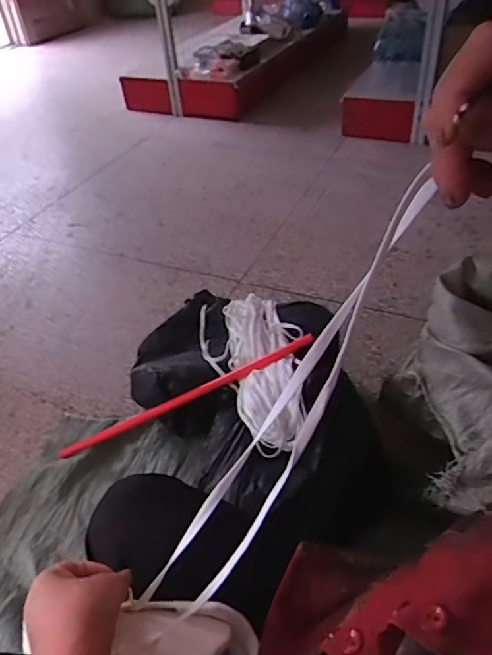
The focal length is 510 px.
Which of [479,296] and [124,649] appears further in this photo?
[479,296]

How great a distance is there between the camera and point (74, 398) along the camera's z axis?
1305mm

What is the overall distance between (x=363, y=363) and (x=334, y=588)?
0.919 meters

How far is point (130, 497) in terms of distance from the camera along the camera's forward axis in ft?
1.796

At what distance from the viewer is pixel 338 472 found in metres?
1.048

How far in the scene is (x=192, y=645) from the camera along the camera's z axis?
413 millimetres

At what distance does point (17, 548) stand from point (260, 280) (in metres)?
1.015

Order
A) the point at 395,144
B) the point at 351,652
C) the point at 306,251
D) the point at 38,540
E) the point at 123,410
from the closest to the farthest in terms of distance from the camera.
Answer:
the point at 351,652 → the point at 38,540 → the point at 123,410 → the point at 306,251 → the point at 395,144

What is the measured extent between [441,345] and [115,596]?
785 mm

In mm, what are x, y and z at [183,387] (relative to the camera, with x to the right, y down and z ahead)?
(-134, 128, 1101)

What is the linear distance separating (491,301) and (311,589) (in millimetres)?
748

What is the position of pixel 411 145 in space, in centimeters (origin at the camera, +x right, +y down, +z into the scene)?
(77.9, -85.3, 241.0)

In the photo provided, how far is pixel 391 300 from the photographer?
1520 mm

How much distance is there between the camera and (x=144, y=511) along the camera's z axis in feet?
1.754

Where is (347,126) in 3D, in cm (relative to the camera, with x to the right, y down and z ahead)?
(52.0, -103.2, 263.7)

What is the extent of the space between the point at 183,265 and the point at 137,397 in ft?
2.333

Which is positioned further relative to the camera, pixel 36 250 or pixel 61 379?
pixel 36 250

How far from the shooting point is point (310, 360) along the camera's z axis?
0.339 m

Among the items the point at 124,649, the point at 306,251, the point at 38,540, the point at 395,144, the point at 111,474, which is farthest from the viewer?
the point at 395,144

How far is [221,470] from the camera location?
90.0cm

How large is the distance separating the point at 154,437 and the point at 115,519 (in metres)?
0.665

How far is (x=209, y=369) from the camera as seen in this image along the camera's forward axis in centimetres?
110.9

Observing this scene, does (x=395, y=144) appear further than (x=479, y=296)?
Yes
